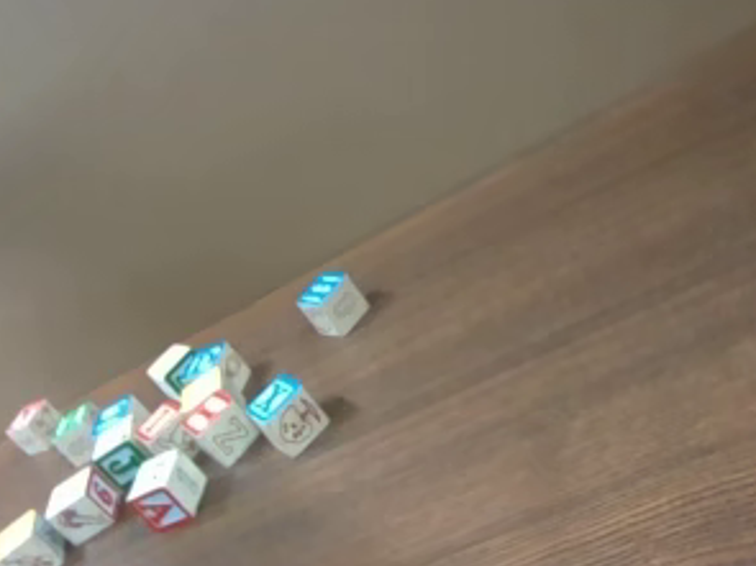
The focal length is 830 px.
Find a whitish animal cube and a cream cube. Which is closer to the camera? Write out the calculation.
Whitish animal cube: pixel (165, 498), depth ≈ 46.6 cm
Cream cube: pixel (80, 513), depth ≈ 51.4 cm
Depths: 46.6 < 51.4
Closer: whitish animal cube
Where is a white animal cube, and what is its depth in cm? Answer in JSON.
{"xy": [29, 546], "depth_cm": 50.5}
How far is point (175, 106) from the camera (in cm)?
61.5
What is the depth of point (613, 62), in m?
0.595
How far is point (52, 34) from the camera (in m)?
0.592
